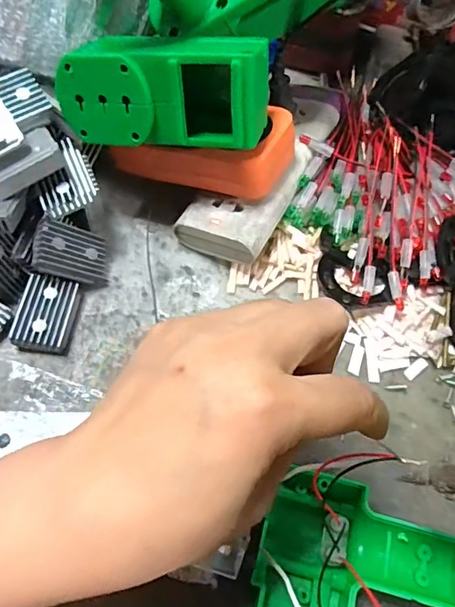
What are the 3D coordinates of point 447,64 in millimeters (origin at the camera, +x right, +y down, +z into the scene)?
(177, -192, 372)

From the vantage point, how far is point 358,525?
24.8 centimetres

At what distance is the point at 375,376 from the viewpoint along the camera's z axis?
300 mm

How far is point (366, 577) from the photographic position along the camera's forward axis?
23.5 cm

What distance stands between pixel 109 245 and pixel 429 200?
22.5cm

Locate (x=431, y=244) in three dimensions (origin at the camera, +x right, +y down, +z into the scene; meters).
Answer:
(0.137, -0.040, 0.312)

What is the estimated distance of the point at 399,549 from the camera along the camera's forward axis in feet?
0.781

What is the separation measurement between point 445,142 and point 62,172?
0.932 feet

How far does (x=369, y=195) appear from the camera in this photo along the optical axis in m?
0.328

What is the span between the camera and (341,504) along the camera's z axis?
0.254m

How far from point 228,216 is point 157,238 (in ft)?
0.197

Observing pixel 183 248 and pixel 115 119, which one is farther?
pixel 183 248

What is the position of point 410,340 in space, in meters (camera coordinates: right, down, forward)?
(0.121, 0.024, 0.305)

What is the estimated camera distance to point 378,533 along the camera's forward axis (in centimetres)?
24.3

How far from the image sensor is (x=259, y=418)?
136mm

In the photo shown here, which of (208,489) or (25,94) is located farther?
(25,94)

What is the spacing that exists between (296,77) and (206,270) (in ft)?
0.703

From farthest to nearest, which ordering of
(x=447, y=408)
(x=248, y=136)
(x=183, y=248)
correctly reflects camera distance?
(x=183, y=248) > (x=447, y=408) > (x=248, y=136)

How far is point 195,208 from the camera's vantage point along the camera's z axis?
0.319 metres

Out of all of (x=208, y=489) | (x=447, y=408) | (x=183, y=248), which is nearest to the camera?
(x=208, y=489)

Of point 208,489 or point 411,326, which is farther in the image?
point 411,326

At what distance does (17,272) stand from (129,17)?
19.1cm

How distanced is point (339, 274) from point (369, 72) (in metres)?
0.212
